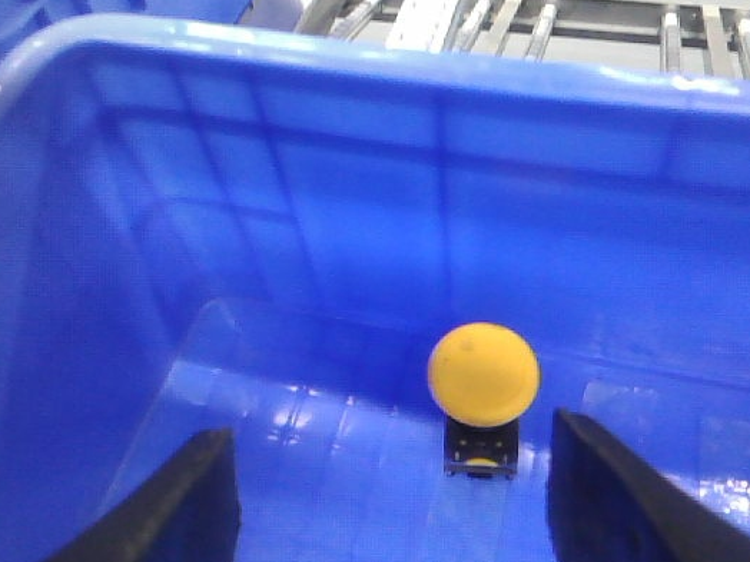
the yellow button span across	3.8 centimetres
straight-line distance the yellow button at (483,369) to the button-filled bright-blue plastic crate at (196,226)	14.8 centimetres
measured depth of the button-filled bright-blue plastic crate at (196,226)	31.5 centimetres
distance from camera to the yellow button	24.5 centimetres
